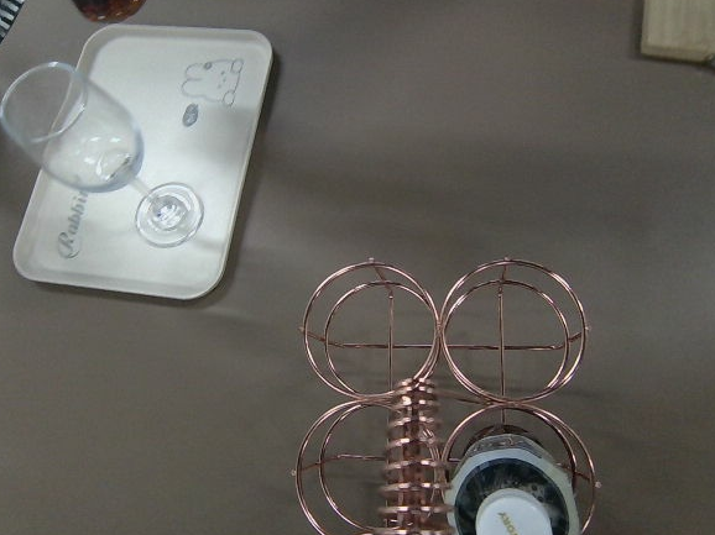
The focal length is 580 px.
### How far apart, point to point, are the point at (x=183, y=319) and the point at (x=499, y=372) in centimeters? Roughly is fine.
roughly 29 cm

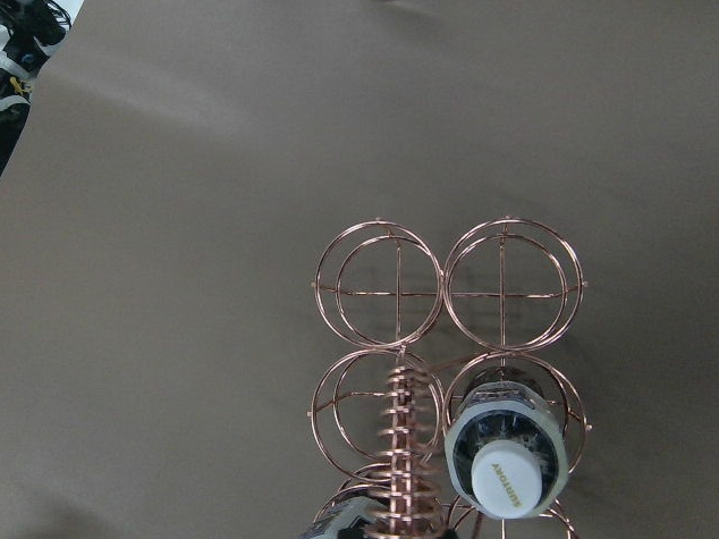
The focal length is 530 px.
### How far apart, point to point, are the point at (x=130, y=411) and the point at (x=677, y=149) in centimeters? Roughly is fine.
roughly 59 cm

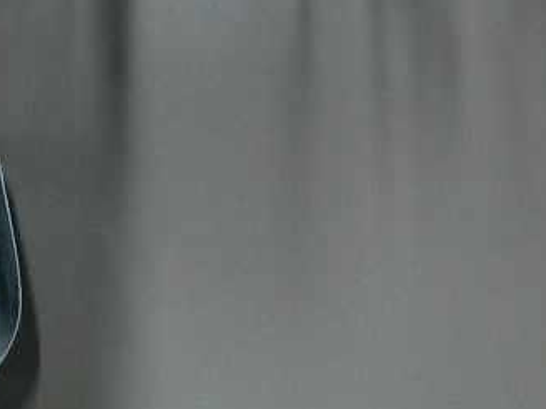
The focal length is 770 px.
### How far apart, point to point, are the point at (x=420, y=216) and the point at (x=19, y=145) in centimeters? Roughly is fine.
roughly 24 cm

